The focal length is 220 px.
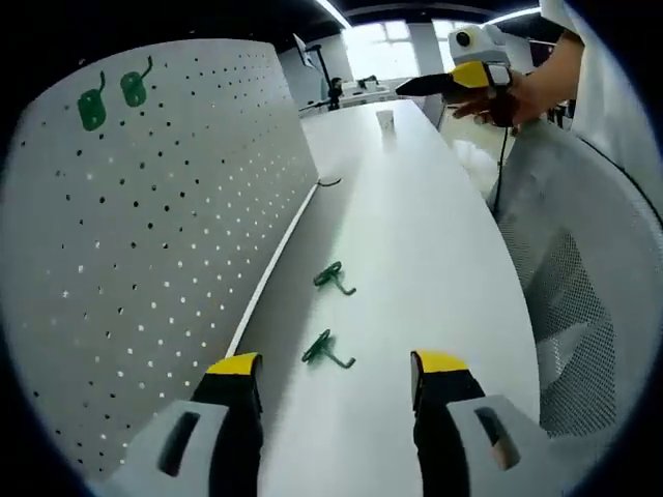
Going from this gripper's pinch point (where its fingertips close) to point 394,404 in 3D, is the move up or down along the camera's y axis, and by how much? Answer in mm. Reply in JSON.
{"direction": "down", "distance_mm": 87}

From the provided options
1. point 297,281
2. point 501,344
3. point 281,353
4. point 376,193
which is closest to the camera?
point 501,344

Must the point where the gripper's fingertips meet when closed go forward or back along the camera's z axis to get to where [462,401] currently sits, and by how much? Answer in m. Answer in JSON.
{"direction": "back", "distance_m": 0.070}

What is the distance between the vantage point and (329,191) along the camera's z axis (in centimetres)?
47.5

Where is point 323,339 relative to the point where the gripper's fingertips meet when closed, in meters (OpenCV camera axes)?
(-0.009, 0.039, 0.090)

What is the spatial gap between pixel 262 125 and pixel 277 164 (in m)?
0.074

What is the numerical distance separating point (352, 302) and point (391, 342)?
0.069m

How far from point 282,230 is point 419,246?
0.224m

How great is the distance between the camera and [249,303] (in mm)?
290

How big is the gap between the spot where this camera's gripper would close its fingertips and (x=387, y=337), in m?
0.110

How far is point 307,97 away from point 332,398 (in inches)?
220.08

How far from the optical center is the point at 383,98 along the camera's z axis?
2768mm

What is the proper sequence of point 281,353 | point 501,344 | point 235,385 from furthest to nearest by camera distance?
point 281,353, point 501,344, point 235,385

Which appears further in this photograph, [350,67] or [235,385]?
[350,67]

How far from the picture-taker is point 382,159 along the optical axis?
538mm

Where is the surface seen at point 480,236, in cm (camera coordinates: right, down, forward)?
(21.0, -2.3, 26.6)

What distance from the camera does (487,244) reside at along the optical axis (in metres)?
0.252

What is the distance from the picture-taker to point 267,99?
30.7cm

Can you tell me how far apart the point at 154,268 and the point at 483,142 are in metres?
3.575

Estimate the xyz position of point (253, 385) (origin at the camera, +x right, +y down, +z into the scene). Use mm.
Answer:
(-35, 58, 78)

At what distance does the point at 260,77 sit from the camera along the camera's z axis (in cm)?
27.7

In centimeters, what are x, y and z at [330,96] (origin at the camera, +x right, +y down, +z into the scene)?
(-3.7, -157.9, 181.2)

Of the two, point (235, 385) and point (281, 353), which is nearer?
point (235, 385)

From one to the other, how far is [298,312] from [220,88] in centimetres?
32.0

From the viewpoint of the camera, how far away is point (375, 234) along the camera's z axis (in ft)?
1.080

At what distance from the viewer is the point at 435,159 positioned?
470 mm
